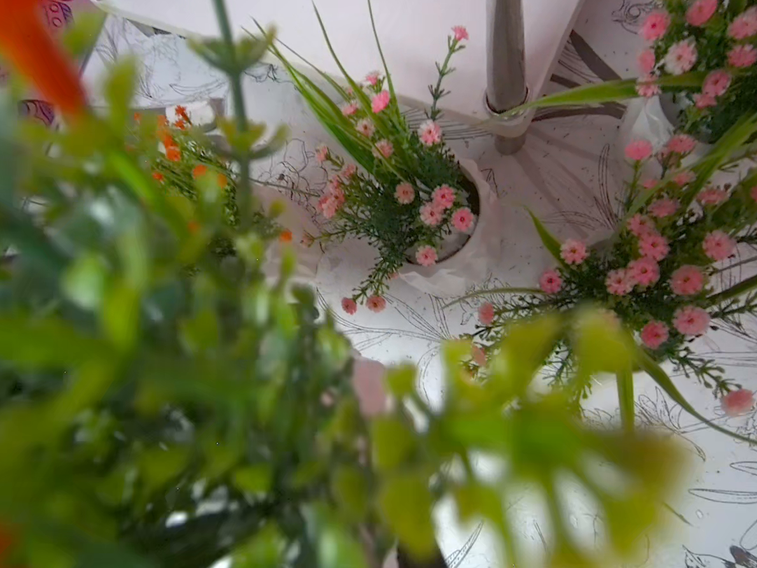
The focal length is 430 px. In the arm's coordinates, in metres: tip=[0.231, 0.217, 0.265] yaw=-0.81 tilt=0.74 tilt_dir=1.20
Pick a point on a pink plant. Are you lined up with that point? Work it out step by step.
Pink plant: at (686, 279)
Spot straight below the gripper: (491, 421)
Offset right in the picture ≈ 0.090 m
Offset up in the picture ≈ 0.066 m
Picture right, in the arm's axes = (cos(yaw), sin(yaw)) = (cos(-0.81), sin(-0.81)) = (0.689, -0.724)
Picture up, in the arm's axes = (-sin(yaw), cos(yaw)) = (0.724, 0.689)
Move = offset right · picture right + offset up · picture up = 0.090 · (0.689, -0.724) + 0.066 · (0.724, 0.689) = (0.110, -0.020) m
New position = tip + move = (0.231, 0.217) + (0.110, -0.020) = (0.341, 0.197) m
Length of the move = √(0.110² + (-0.020)²) = 0.112 m
Lined up (within 0.02 m)? 0.112 ≥ 0.02, so no
